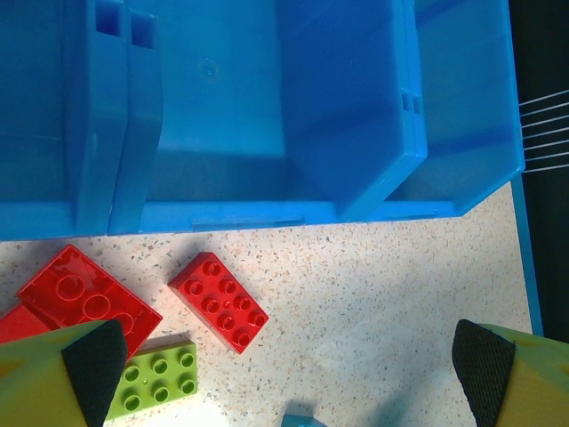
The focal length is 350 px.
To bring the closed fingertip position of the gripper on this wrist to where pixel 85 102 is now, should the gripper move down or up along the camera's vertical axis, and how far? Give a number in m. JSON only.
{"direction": "up", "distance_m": 0.069}

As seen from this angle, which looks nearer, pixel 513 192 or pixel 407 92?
pixel 407 92

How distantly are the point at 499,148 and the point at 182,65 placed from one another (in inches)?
10.28

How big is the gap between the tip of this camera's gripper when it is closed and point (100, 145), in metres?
0.087

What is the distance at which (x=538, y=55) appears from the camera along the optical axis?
54.3cm

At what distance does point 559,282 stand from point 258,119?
0.575 m

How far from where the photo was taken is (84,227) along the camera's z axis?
0.145 metres

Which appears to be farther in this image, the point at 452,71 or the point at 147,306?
the point at 452,71

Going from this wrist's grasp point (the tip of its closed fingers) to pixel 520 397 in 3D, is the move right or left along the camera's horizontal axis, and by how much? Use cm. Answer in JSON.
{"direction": "right", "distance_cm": 4.6}

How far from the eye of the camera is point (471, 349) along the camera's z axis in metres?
0.085

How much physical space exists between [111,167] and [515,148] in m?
0.298

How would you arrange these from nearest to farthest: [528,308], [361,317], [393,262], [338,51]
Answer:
[338,51]
[361,317]
[393,262]
[528,308]

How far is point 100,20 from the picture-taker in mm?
111

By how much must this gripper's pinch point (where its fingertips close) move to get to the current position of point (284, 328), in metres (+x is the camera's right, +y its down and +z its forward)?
(-0.002, 0.056, 0.177)

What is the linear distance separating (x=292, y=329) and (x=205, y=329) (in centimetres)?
7.3

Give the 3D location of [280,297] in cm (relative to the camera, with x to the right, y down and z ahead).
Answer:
(-0.3, 6.6, 27.0)

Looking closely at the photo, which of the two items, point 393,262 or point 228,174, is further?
point 393,262

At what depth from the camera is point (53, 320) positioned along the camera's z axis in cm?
16.5

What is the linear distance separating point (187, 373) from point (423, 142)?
0.657ft

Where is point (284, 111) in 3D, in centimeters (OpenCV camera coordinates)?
(0.0, -8.2, 28.0)

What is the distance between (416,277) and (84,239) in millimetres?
317

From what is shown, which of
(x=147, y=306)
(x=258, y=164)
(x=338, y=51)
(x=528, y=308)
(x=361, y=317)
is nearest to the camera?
(x=147, y=306)

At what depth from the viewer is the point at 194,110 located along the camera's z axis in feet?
0.781

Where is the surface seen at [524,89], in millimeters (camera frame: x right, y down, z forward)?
(395, -203, 561)

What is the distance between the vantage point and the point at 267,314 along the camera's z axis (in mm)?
262

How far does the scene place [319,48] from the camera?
0.804ft

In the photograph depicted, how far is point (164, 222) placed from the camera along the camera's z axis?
6.64 inches
